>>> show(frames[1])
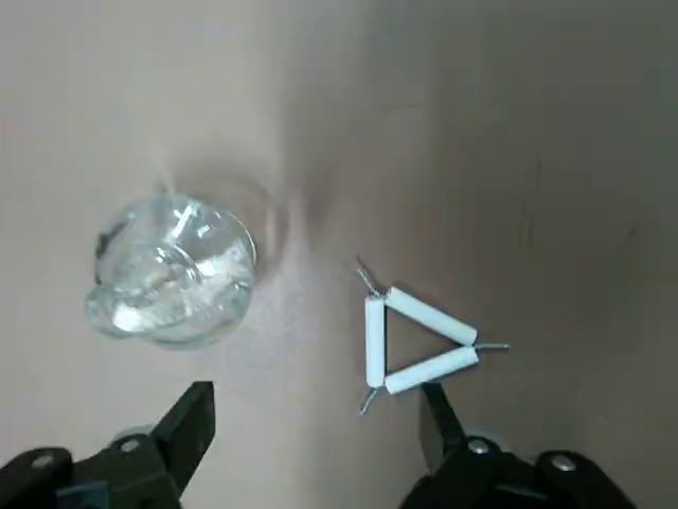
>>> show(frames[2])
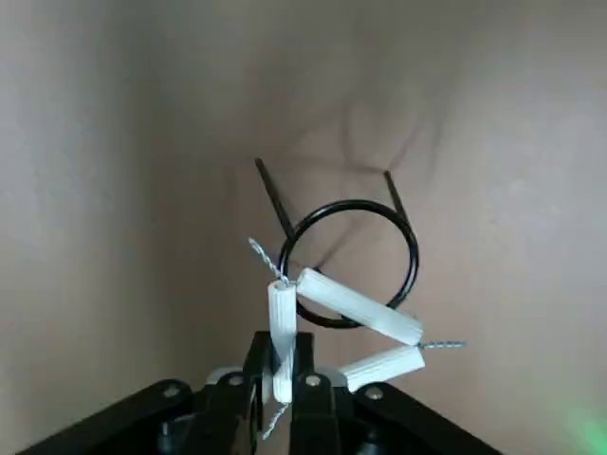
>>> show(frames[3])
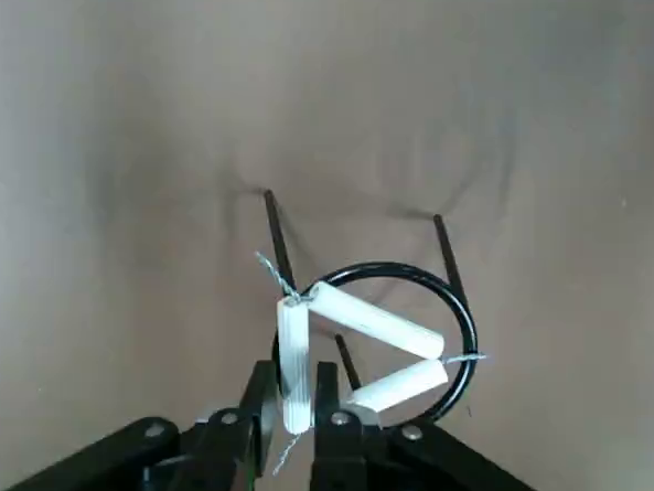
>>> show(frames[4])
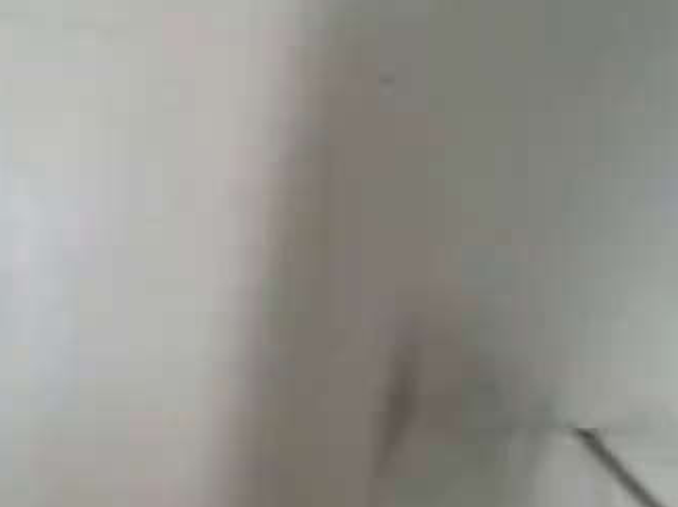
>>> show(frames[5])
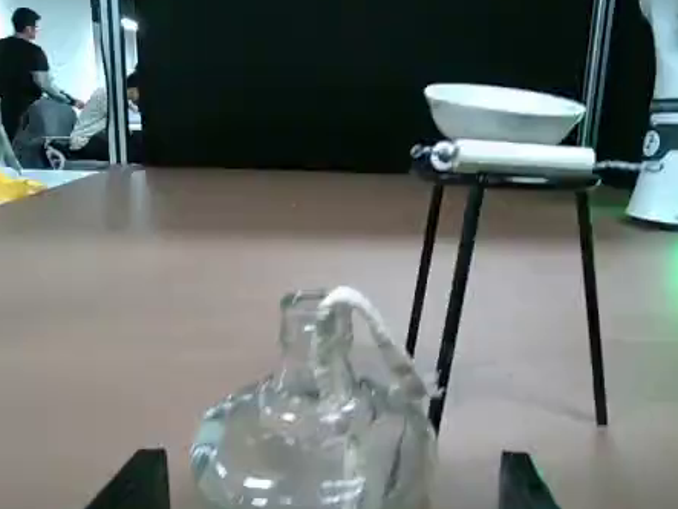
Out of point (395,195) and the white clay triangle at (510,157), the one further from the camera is point (395,195).
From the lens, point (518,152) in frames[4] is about 0.424 m away.
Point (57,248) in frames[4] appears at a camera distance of 0.402 m.
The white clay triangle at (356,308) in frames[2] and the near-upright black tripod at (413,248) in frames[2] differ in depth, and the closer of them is the white clay triangle.
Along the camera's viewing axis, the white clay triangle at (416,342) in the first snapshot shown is 0.244 m out.
